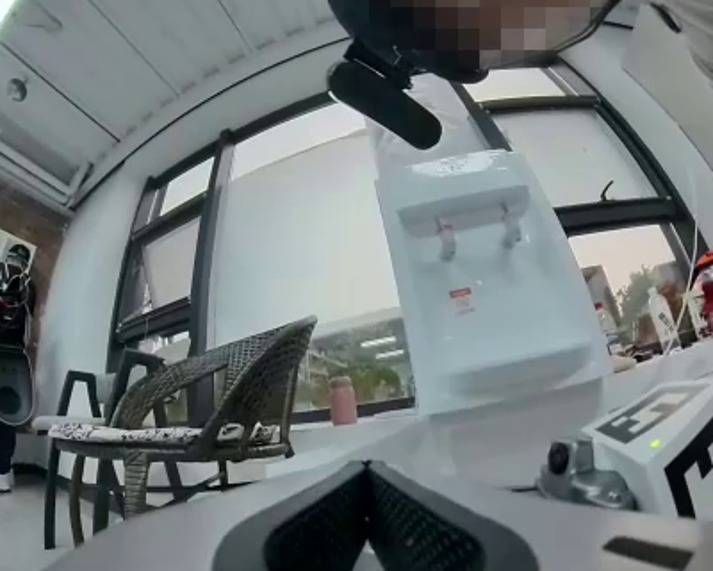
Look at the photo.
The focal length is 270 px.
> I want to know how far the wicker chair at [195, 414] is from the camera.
108 centimeters
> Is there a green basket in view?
No
